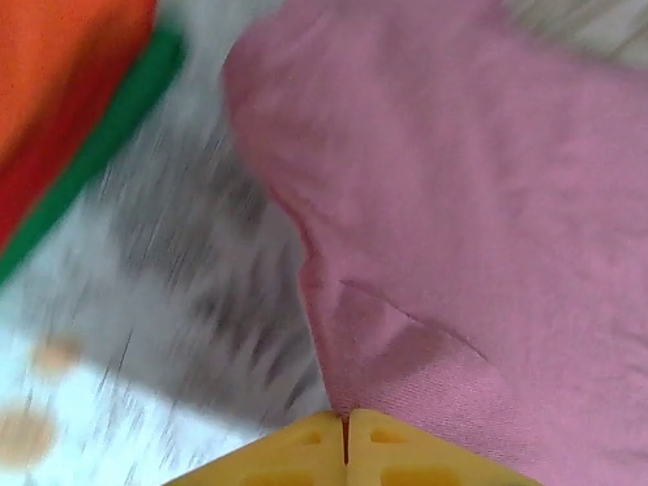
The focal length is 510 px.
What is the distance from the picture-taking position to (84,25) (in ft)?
0.625

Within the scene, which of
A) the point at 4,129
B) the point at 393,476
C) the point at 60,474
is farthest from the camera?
the point at 60,474

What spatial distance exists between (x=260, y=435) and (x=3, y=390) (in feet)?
0.420

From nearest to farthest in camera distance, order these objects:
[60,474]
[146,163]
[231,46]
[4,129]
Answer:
[4,129], [60,474], [146,163], [231,46]

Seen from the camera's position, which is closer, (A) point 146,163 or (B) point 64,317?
(B) point 64,317

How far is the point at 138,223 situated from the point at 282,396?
12.6 centimetres

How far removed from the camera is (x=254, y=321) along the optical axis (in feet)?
0.971

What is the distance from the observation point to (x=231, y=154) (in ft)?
1.030

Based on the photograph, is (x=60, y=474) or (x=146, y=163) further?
(x=146, y=163)

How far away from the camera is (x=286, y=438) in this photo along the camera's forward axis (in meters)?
0.080

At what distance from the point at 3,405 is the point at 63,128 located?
0.420 feet

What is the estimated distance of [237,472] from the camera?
0.071 meters

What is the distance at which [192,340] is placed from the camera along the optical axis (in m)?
0.276

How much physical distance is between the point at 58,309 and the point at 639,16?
1.622ft

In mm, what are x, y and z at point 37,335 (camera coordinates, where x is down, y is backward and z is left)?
(44, -243, 137)

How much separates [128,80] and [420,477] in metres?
0.251

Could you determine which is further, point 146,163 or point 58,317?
point 146,163

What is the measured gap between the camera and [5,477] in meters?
0.224

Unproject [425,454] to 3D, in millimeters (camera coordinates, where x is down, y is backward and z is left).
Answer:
(31, -73, -15)

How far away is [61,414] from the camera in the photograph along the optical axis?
0.240 m

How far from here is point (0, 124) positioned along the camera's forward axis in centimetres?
18.2

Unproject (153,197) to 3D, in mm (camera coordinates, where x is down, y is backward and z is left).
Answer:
(-25, -285, 95)

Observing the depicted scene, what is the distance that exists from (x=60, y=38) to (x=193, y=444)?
19.8 centimetres
